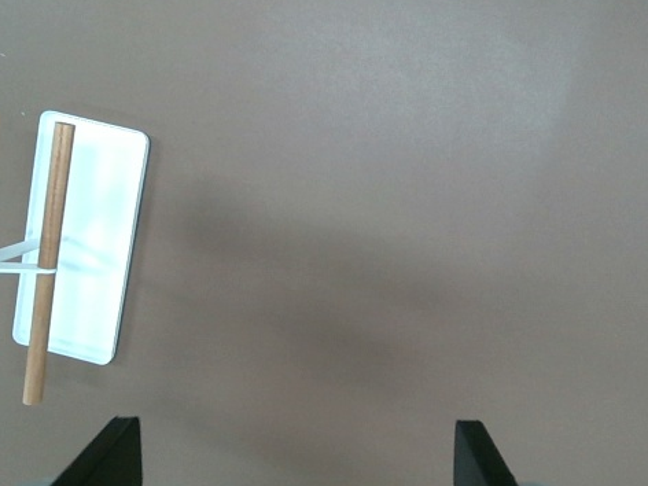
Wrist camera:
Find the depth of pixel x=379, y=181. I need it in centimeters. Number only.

49.3

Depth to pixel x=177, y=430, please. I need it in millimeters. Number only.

563

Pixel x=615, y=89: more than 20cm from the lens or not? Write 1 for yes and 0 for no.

1

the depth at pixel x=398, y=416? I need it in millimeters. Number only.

536

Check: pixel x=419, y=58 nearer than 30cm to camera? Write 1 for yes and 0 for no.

0

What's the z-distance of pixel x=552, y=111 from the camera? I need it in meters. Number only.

0.466

